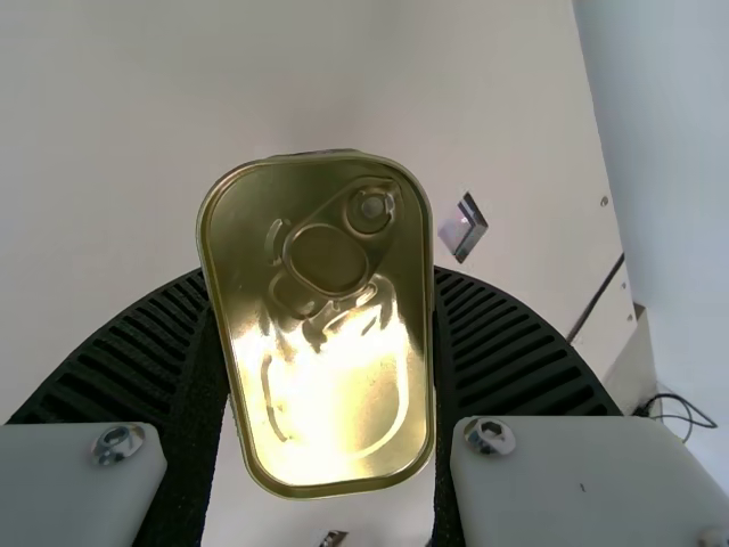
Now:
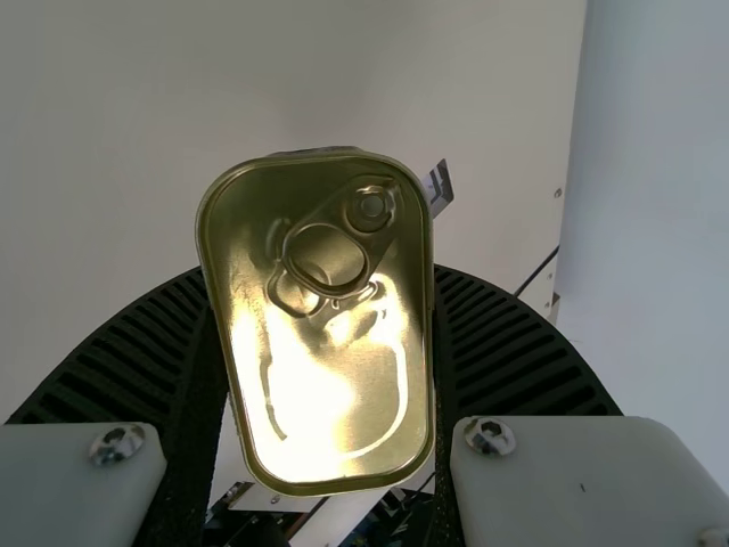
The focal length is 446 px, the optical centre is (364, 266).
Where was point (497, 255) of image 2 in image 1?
[553, 274]
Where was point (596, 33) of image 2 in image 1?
[597, 46]
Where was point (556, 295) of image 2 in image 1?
[639, 306]
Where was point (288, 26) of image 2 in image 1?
[298, 114]
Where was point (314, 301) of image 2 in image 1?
moved
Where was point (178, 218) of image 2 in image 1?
hidden
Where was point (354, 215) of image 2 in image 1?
moved
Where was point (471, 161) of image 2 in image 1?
[497, 188]
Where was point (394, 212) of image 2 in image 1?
moved
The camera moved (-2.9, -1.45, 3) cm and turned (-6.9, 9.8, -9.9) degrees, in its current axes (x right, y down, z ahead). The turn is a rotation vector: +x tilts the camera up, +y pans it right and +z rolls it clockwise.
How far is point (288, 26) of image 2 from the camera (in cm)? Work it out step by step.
In image 1: (298, 114)
Lens distortion: small
With the camera's turn undone = (298, 114) rotated by (6.9, -9.8, 9.9) degrees = (247, 27)
Shift in x = 247 − 288 = -41 px
Pixels from centre = 247 − 364 = -117 px
Depth = (focal length × move right − pixels from centre × move ahead) / shift = (446 × (-2.9) − (-117) × 3) / (-41) = (-1293.4 − (-351)) / (-41) = -942.4 / (-41) = 23.0 cm
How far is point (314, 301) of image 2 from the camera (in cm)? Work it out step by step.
In image 1: it moved, so can't triangulate
Depth by eye ≈ 10.9 cm
